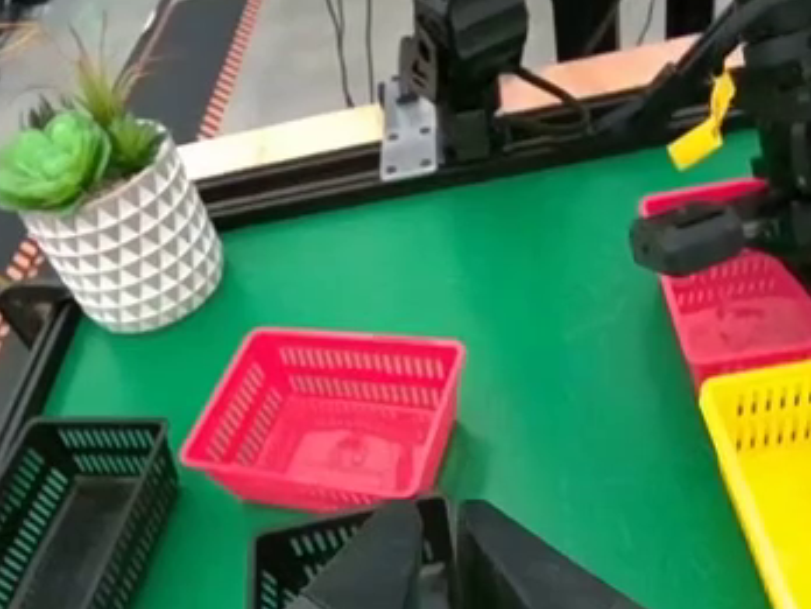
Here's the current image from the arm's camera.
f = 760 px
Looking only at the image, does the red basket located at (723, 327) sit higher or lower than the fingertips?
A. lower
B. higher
B
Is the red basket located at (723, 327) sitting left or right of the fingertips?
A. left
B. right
B
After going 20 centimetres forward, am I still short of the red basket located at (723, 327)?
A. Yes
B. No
A
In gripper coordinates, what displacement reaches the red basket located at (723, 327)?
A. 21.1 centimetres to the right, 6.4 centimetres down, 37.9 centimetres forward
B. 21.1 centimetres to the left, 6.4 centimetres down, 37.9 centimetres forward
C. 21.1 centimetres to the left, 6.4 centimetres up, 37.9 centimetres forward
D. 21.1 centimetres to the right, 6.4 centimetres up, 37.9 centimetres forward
A
